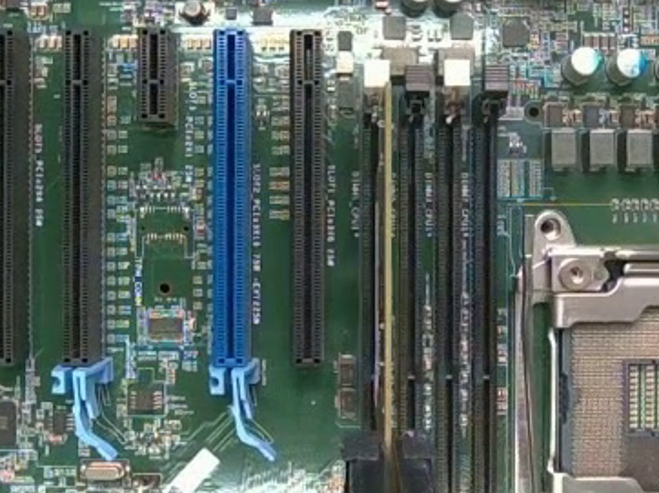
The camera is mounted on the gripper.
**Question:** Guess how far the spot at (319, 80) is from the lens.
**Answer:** 190 mm

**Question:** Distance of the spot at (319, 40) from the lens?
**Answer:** 190 mm

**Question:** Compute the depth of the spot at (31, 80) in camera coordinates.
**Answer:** 199 mm

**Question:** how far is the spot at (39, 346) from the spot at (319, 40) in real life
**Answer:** 114 mm

